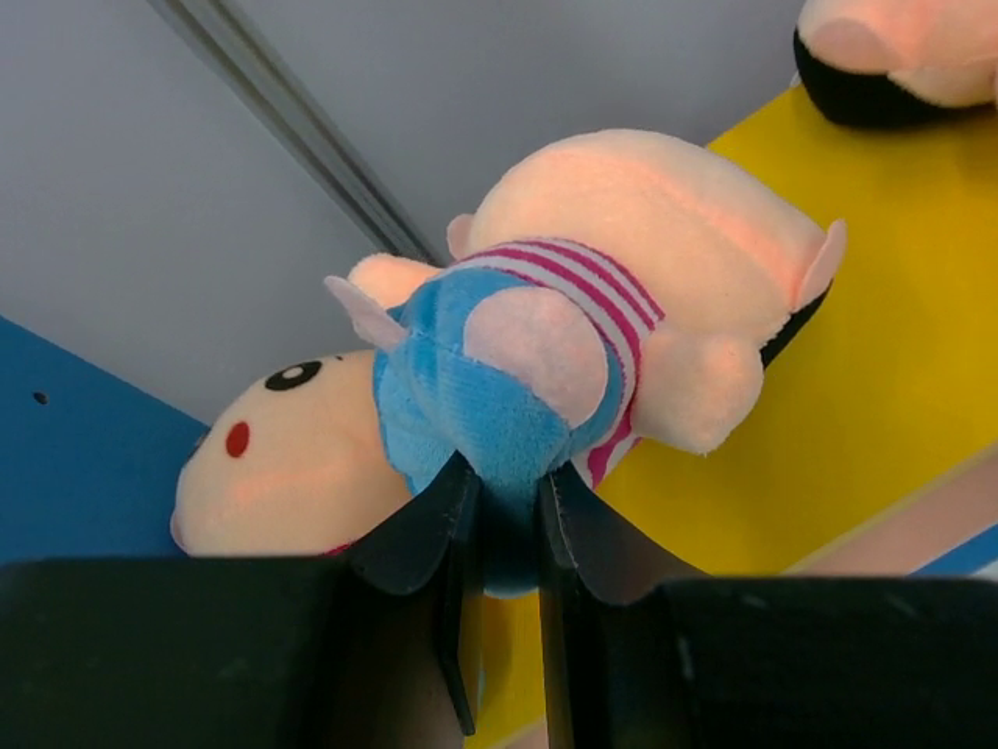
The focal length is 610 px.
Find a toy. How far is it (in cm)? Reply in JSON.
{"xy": [626, 276], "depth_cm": 15.1}
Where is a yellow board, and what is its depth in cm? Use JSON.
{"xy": [881, 397], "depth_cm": 22.0}
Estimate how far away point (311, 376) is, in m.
0.23
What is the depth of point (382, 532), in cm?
8.9
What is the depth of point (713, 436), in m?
0.14
